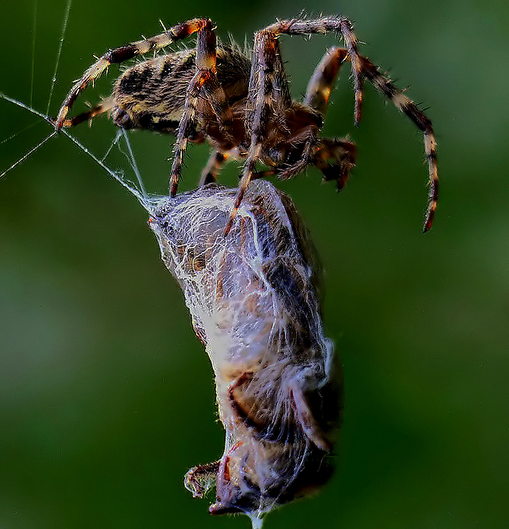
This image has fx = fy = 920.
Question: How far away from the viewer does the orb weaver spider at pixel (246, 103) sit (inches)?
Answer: Around 1.8in.

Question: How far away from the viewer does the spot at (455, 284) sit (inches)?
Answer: Around 2.4in.

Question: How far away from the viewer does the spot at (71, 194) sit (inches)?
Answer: Around 2.4in.

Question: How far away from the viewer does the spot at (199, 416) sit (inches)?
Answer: Around 2.3in.

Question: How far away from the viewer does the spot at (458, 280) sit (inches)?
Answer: Around 2.4in.

